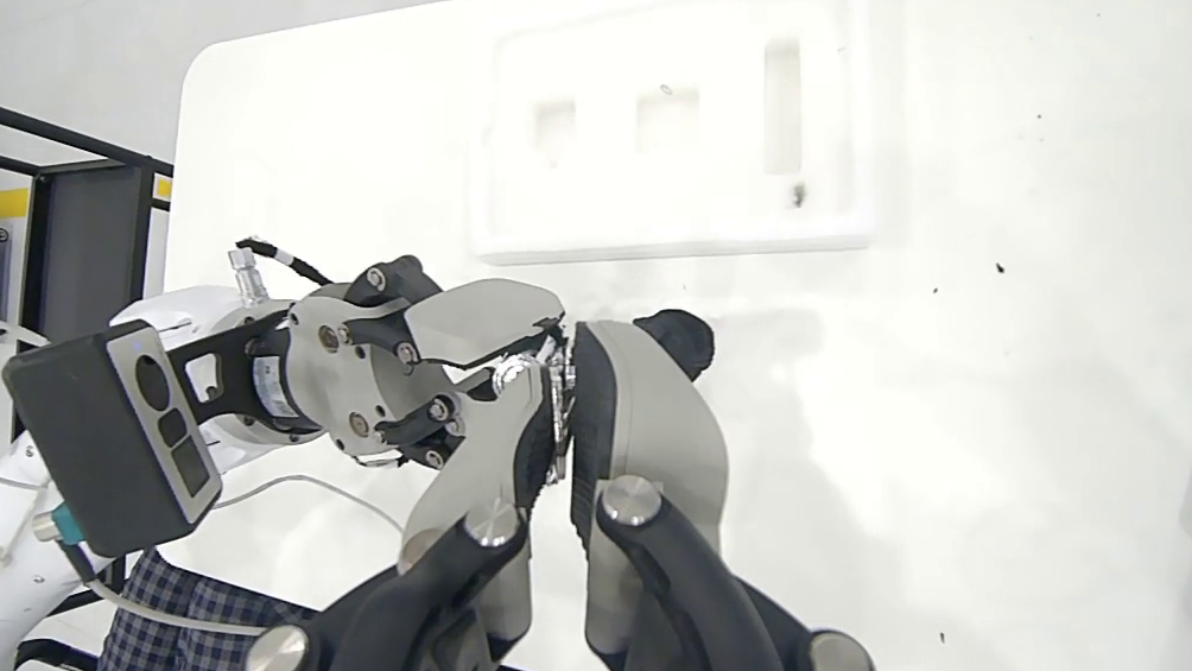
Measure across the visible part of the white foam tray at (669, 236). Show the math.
Real size ~ 30.1 cm
Opposite edges: (481, 115), (871, 97)
Size in pixels = sqrt((871 - 481)**2 + (115 - 97)**2) = 390 px
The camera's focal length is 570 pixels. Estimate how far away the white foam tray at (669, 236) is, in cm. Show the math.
Depth = focal length * real size / size in pixels = 570 * 30.1 / 390 = 44.0 cm
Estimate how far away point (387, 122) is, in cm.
54.2
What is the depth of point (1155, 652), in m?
0.346
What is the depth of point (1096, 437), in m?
0.362
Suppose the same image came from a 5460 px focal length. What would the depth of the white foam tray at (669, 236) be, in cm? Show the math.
Depth = focal length * real size / size in pixels = 5460 * 30.1 / 390 = 421.4 cm
